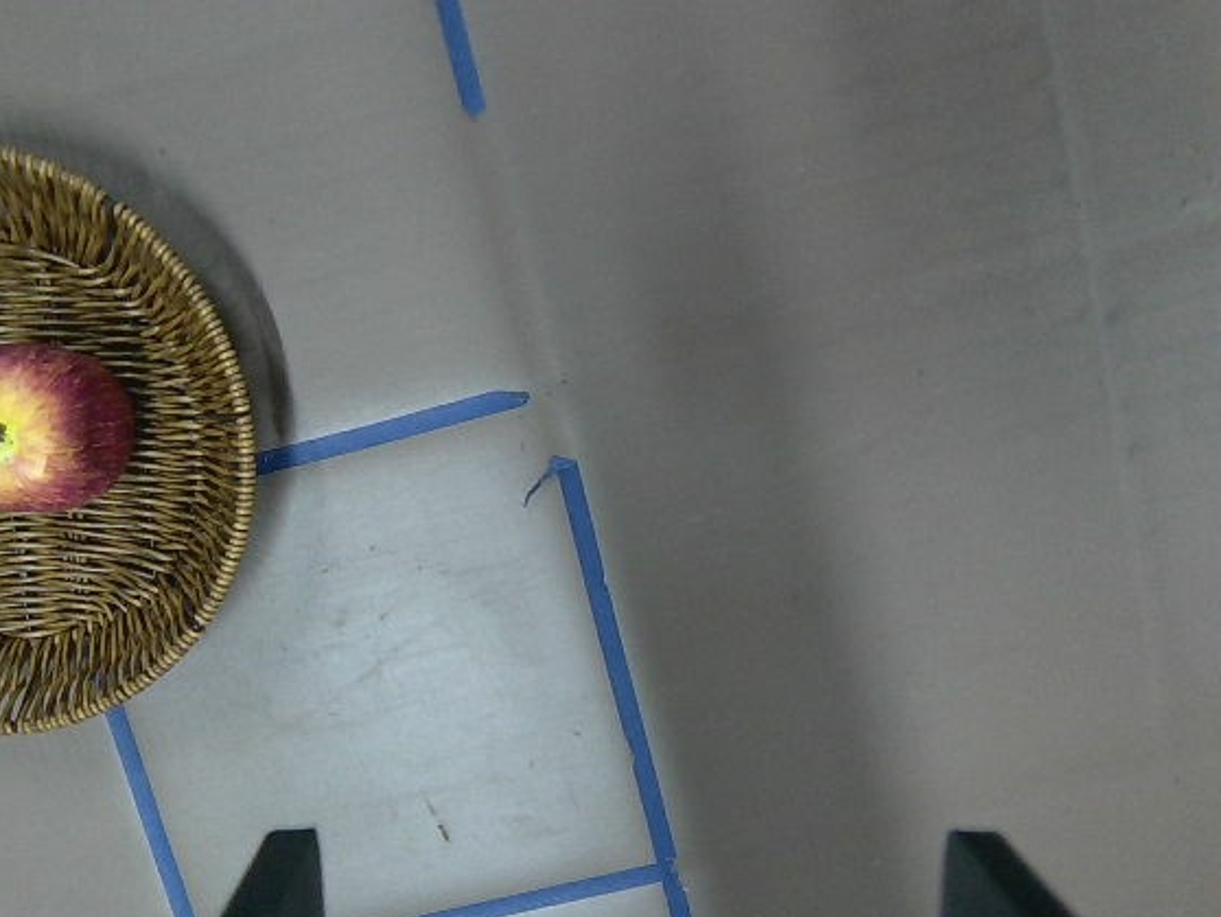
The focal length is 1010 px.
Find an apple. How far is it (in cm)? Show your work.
Pixel: (36, 427)
Edges: (36, 344), (36, 511)
Size in pixels = 511 − 344 = 167 px
Real size ≈ 6.5 cm
Depth = focal length × real size / size in pixels = 1010 × 6.5 / 167 = 39.3 cm
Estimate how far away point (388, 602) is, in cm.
46.0
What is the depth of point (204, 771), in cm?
47.6
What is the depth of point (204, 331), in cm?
41.1
